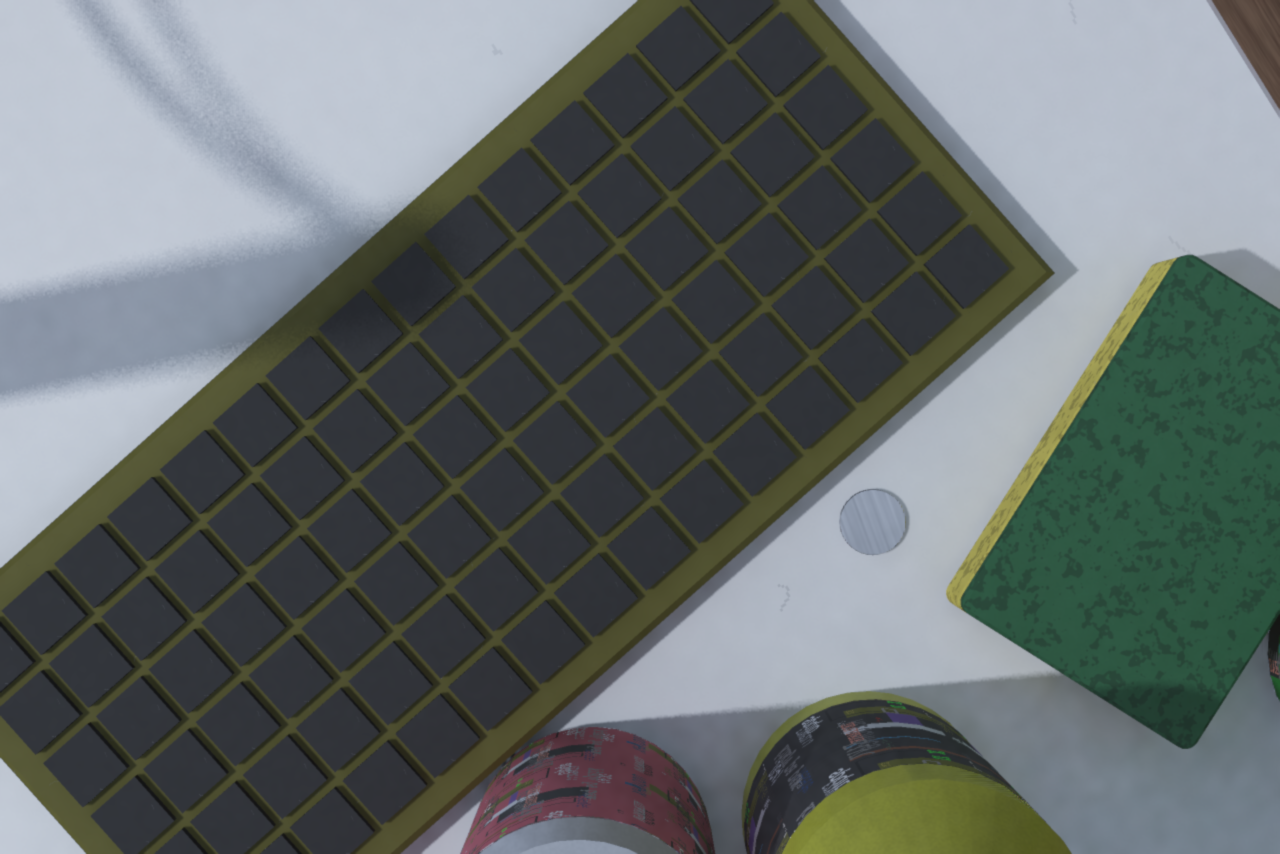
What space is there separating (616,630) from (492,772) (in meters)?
0.056

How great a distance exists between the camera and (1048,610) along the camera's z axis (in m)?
0.496

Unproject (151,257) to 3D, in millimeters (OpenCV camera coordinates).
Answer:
(-135, -47, 526)

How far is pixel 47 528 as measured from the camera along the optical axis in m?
0.514

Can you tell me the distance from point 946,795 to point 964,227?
17.4 centimetres

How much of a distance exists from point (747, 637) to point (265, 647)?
0.432 ft

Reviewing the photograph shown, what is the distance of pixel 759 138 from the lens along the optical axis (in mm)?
508

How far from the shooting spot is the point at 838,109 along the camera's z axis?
50.8 centimetres

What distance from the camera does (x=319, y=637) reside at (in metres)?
0.510

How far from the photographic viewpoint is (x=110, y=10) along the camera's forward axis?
52.5cm

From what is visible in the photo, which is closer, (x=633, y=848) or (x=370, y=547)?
(x=633, y=848)

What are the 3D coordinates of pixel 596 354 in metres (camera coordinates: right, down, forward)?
(-0.012, -0.020, 0.512)

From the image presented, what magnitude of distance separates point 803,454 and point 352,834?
0.520ft

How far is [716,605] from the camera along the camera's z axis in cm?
52.7

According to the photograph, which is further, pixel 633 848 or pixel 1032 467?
pixel 1032 467

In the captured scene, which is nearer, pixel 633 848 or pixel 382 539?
pixel 633 848

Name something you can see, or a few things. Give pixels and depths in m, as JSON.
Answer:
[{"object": "coin", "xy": [872, 522], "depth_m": 0.524}, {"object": "keyboard", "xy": [498, 443], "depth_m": 0.512}]

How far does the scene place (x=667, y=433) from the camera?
1.671 ft
